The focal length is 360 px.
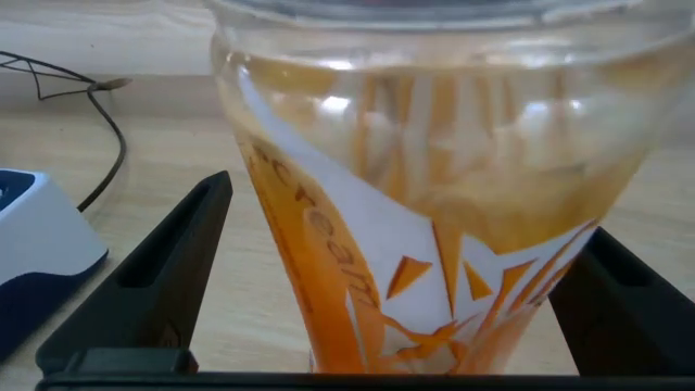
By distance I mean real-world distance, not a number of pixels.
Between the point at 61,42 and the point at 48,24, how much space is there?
27mm

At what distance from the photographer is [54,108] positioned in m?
0.464

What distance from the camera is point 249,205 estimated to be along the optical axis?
0.905 ft

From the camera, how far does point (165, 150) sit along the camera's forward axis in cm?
35.7

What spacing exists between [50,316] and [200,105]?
29.4cm

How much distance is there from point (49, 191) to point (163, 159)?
154mm

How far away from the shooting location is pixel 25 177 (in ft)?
0.649

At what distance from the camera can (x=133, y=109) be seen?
1.465 ft

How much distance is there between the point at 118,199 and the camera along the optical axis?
296 millimetres

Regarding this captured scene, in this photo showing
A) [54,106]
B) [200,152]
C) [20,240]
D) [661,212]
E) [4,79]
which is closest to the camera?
[20,240]

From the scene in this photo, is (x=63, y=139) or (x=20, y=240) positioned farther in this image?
(x=63, y=139)

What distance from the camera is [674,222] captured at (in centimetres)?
23.8

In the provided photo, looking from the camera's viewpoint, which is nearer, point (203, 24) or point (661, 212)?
point (661, 212)

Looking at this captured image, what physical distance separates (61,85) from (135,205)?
15.65 inches

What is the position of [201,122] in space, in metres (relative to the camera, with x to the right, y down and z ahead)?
(-0.166, -0.085, 0.399)

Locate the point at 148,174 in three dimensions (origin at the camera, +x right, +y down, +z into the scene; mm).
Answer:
(-182, -22, 322)

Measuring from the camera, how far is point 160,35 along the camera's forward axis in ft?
1.651

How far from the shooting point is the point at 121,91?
0.497m

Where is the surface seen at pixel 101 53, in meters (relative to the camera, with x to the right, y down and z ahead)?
(-0.385, -0.225, 0.548)

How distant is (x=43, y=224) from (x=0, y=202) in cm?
2.1

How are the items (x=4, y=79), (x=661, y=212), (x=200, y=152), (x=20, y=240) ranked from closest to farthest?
(x=20, y=240)
(x=661, y=212)
(x=200, y=152)
(x=4, y=79)

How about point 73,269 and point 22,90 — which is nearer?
point 73,269
